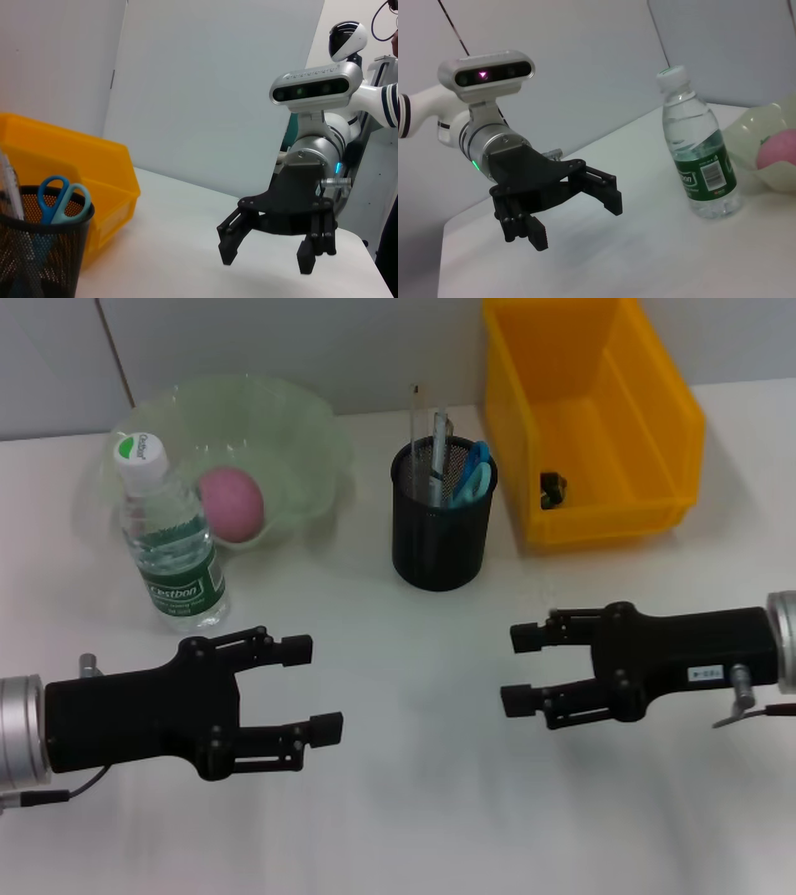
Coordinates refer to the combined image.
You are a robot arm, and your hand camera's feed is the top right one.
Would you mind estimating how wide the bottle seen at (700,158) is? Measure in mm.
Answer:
57 millimetres.
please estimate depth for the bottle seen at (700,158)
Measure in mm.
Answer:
397 millimetres.
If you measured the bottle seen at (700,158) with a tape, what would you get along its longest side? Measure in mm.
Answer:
179 millimetres.
